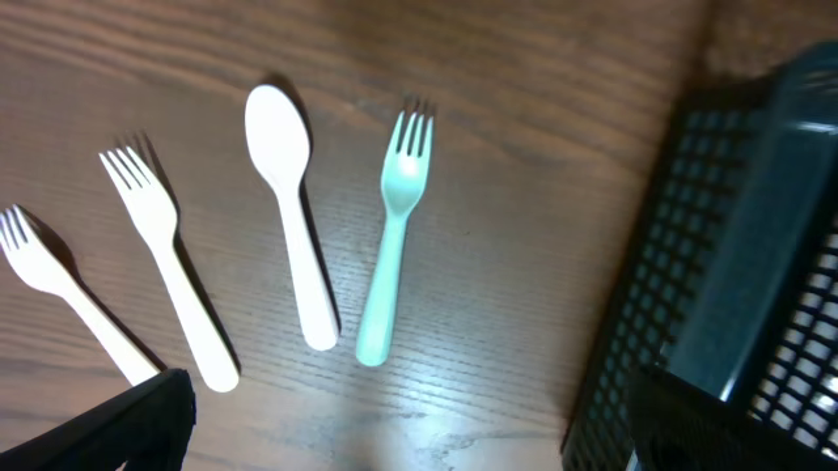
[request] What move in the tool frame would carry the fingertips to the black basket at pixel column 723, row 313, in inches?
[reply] It's 7.7 in to the right, 3.7 in down and 6.1 in forward in the gripper's frame.
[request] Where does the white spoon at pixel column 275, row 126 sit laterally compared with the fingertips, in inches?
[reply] Should be 3.1 in to the left.
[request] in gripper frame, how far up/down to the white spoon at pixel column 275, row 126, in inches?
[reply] The up/down offset of the white spoon at pixel column 275, row 126 from the tool axis, in the gripper frame, is 1.0 in up.
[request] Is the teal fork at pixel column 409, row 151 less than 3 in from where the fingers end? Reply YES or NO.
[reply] NO
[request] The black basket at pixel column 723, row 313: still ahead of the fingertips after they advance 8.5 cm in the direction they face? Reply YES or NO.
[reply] YES
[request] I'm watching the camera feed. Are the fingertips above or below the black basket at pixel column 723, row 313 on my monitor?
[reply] The fingertips appear below the black basket at pixel column 723, row 313 in the photo.
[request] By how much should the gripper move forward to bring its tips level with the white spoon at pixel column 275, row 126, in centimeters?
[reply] Something like 16.0 cm.
